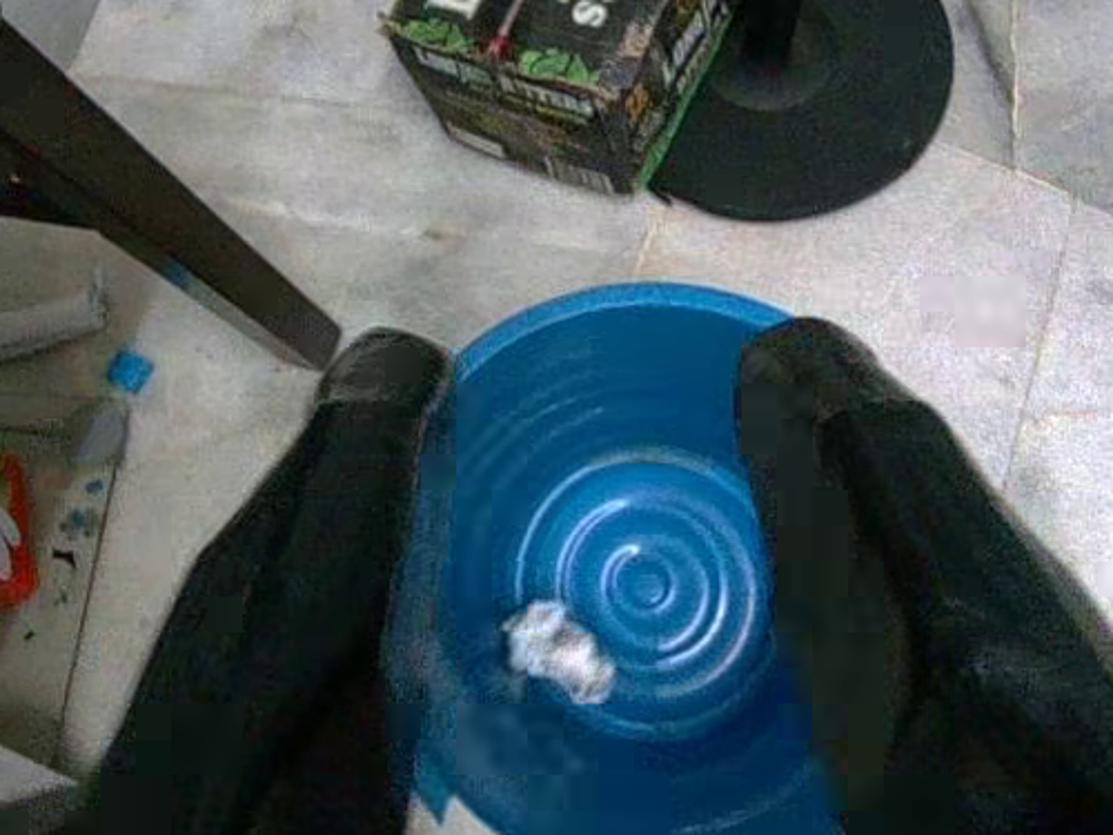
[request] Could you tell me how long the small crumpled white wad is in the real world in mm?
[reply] 79
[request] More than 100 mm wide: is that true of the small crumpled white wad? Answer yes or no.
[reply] No
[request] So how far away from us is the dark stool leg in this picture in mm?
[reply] 414
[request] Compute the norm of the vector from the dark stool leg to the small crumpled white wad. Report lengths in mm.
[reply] 381
